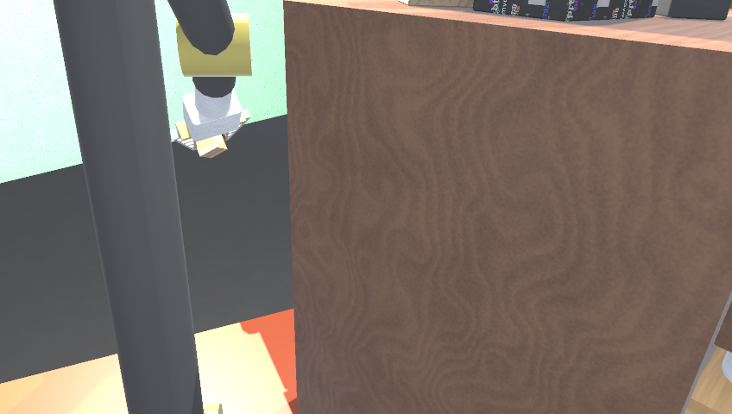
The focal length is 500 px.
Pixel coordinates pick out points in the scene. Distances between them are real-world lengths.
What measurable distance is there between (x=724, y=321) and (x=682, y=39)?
118 millimetres

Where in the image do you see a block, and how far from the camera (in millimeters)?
(211, 147), 721 millimeters

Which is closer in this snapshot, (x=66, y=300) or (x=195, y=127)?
(x=195, y=127)

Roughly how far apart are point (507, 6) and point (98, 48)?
212 mm

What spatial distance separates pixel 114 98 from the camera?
0.25 meters

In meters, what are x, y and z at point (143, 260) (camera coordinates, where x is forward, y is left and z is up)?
(0.276, 0.122, -0.029)

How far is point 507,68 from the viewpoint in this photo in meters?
0.23

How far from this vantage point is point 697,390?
0.36m

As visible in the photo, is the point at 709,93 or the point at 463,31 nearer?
the point at 709,93

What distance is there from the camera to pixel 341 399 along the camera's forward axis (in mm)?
416

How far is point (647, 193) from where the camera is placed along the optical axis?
7.73 inches

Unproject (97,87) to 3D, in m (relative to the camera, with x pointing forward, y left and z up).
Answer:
(0.243, 0.129, 0.058)

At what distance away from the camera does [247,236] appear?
7.144ft

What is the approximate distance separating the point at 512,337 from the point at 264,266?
177.2 cm

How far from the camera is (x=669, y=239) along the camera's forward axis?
19.5 centimetres

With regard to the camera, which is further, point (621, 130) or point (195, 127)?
point (195, 127)

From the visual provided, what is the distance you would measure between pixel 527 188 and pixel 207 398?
1.378 feet

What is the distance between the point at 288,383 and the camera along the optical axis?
1.762ft
